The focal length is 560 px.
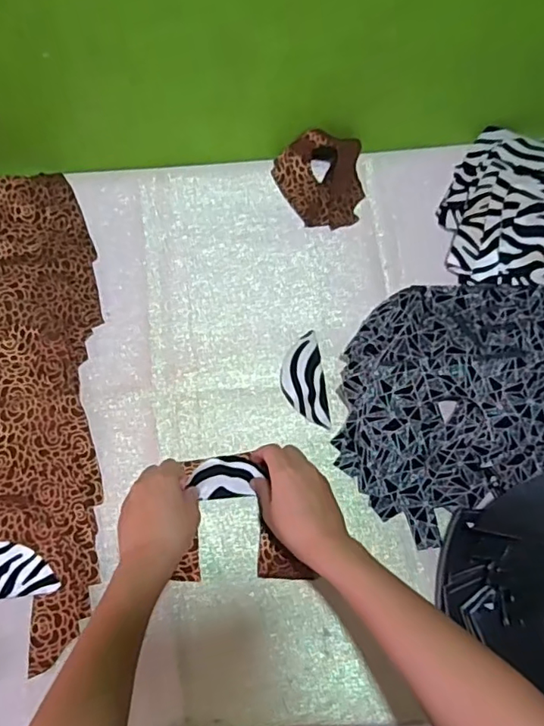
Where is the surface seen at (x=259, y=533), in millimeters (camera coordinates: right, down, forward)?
(-14, 168, 530)

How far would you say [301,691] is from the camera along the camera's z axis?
1.604 ft

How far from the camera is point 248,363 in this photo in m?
0.595

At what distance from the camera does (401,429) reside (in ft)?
1.860

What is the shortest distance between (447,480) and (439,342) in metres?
0.138

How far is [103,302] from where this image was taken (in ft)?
1.984

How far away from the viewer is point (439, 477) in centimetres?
56.1

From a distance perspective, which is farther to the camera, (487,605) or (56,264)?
(56,264)

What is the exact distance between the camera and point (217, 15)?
1.690 ft

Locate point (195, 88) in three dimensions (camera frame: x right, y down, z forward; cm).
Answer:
(-8.1, -27.2, 58.8)

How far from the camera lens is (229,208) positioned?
25.78 inches

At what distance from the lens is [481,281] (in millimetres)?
631

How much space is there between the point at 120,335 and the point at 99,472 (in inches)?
5.86

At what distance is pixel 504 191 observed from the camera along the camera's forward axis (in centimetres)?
64.2

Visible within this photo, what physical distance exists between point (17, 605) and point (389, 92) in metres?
0.651

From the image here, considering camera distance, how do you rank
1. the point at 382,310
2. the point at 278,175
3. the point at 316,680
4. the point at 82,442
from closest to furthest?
the point at 316,680, the point at 82,442, the point at 382,310, the point at 278,175

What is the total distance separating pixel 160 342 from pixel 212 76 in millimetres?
266

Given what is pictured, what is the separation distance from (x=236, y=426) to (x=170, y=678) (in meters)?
0.247

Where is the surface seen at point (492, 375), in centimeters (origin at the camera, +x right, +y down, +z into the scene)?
(21.7, 1.7, 58.4)

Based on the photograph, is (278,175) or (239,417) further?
(278,175)

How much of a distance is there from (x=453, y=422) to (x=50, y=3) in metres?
0.525

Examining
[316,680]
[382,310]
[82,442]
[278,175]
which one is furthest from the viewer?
[278,175]
